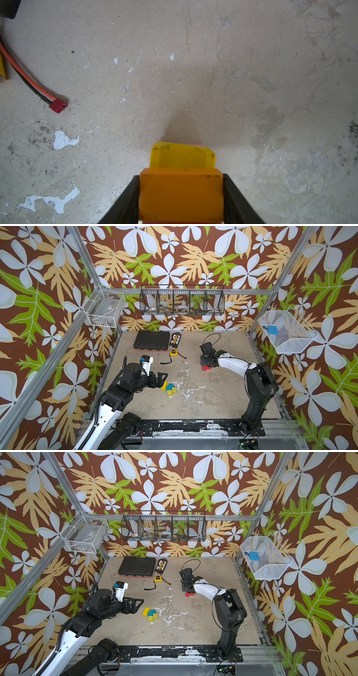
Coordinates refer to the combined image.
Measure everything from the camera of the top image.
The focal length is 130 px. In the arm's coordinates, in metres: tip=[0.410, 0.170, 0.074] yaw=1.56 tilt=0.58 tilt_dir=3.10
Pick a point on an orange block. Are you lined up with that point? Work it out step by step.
Orange block: pixel (181, 195)
Spot straight below the gripper: (177, 183)
Error right in the picture ≈ 0.003 m
Error up in the picture ≈ -0.001 m
Picture right, in the arm's axes = (cos(yaw), sin(yaw)) = (cos(1.56), sin(1.56)) = (0.011, 1.000)
Picture up, in the arm's axes = (-sin(yaw), cos(yaw)) = (-1.000, 0.011)
Move = error right × picture right + error up × picture up = 0.003 × (0.011, 1.000) + (-0.001) × (-1.000, 0.011) = (0.001, 0.003) m
New position = tip + move = (0.410, 0.170) + (0.001, 0.003) = (0.411, 0.173) m
Length of the move = √(0.001² + 0.003²) = 0.003 m
Lined up (within 0.02 m)? 0.003 < 0.02, so yes
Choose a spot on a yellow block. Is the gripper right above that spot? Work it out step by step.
Yellow block: pixel (182, 157)
Spot straight below the gripper: (177, 183)
Error right in the picture ≈ 0.006 m
Error up in the picture ≈ 0.012 m
Picture right, in the arm's axes = (cos(yaw), sin(yaw)) = (cos(1.56), sin(1.56)) = (0.011, 1.000)
Picture up, in the arm's axes = (-sin(yaw), cos(yaw)) = (-1.000, 0.011)
Move = error right × picture right + error up × picture up = 0.006 × (0.011, 1.000) + 0.012 × (-1.000, 0.011) = (-0.012, 0.006) m
New position = tip + move = (0.410, 0.170) + (-0.012, 0.006) = (0.398, 0.176) m
Length of the move = √((-0.012)² + 0.006²) = 0.013 m
Lined up (within 0.02 m)? 0.013 < 0.02, so yes
